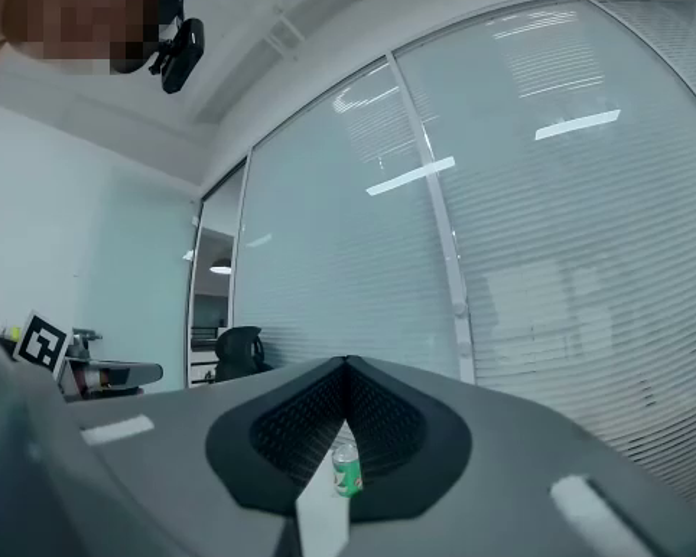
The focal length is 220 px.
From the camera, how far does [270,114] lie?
4.234ft

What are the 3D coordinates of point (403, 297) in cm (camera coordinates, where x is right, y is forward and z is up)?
(15.9, 61.5, -5.7)

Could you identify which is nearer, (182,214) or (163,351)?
(163,351)

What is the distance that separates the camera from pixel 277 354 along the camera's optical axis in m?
0.891

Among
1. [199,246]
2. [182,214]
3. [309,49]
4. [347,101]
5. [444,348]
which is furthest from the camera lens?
[199,246]

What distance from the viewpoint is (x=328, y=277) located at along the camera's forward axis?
0.782 metres

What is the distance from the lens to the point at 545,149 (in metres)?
0.402

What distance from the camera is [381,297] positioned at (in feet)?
2.151

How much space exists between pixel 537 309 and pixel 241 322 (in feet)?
3.907

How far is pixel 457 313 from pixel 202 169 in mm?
2775

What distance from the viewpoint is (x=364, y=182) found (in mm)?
739

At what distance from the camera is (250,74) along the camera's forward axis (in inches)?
62.81

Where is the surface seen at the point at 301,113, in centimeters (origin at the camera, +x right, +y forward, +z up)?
(-28.4, 105.4, 96.7)

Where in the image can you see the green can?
(347, 469)

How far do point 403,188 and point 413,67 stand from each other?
2.043 ft

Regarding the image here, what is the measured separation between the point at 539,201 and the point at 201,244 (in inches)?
100.98

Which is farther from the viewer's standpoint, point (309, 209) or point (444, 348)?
point (309, 209)

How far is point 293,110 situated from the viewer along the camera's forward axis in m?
1.081
